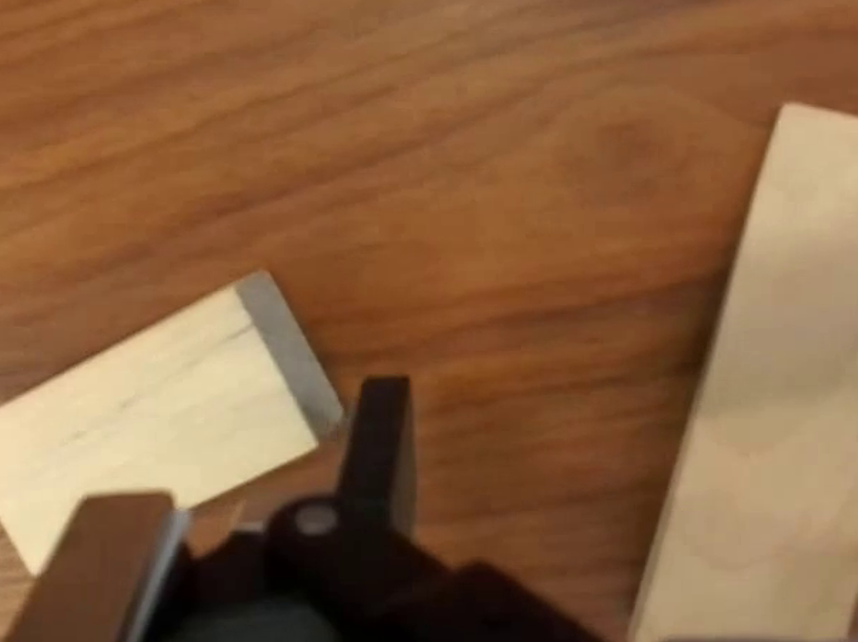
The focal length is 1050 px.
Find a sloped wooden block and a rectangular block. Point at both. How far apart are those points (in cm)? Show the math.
Sloped wooden block: at (808, 394), depth: about 16.2 cm
Rectangular block: at (144, 421), depth: about 17.5 cm
Offset across the image: about 10.7 cm
Depth offset = 17.5 - 16.2 = 1.3 cm
Distance = sqrt(offset across the image^2 + depth offset^2) = sqrt(10.7^2 + 1.3^2) = 10.8 cm
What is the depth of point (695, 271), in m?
0.168
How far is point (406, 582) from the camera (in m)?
0.099
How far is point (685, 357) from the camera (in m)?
0.171
